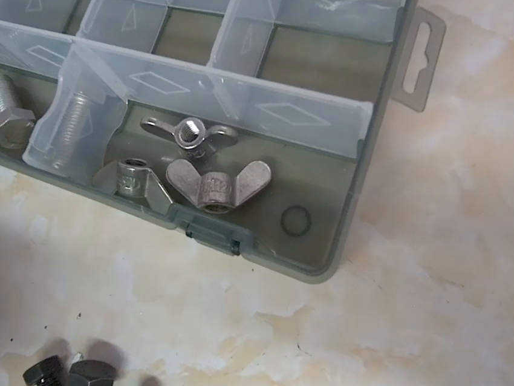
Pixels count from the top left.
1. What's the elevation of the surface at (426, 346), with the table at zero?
0 mm
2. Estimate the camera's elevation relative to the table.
207 mm
